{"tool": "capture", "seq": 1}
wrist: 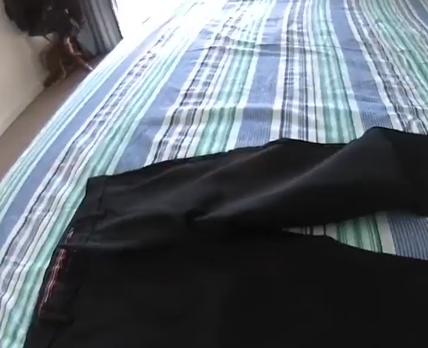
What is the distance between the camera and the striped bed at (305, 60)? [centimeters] about 82.3 cm
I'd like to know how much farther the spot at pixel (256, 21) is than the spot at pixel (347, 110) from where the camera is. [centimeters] about 50.3 cm
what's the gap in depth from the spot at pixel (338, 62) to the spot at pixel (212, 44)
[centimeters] about 20.6 cm
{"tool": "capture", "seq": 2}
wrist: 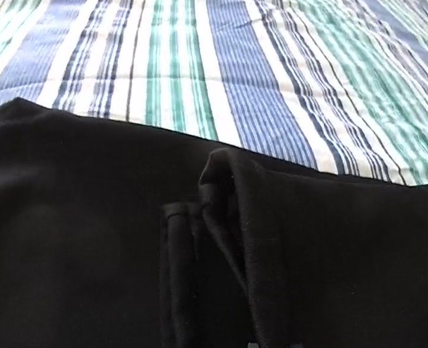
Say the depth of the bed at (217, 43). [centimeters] about 37.1 cm
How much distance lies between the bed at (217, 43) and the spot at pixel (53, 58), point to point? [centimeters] about 16.2 cm
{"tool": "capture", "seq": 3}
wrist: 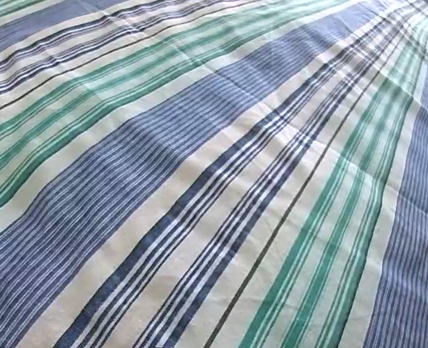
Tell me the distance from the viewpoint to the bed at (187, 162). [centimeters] about 24.5 cm
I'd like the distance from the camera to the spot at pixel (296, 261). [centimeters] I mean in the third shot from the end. about 36.4 cm
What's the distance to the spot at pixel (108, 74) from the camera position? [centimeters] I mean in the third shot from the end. about 99.6 cm
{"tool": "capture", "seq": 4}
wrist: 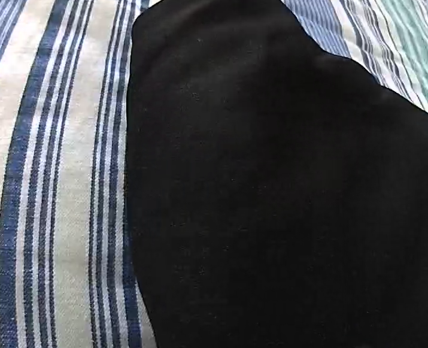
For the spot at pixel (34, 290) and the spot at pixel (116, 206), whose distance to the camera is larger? the spot at pixel (116, 206)
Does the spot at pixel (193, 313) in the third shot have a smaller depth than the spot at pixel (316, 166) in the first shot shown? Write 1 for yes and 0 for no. 1
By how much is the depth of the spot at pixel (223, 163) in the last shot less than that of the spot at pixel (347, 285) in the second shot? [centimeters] 3.5 cm
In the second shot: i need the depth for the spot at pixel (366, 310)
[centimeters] about 14.1 cm
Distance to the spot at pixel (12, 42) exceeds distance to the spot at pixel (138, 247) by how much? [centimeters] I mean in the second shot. about 16.9 cm
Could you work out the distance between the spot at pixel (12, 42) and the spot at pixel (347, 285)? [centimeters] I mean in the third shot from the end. about 39.7 cm
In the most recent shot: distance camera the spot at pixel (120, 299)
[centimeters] about 11.1 cm
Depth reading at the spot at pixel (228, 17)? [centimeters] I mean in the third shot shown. about 43.8 cm
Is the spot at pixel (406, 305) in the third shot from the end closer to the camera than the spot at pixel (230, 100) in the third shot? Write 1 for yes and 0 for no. 1
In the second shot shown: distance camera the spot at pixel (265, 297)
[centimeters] about 11.7 cm
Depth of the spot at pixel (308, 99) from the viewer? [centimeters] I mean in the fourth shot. about 13.7 cm
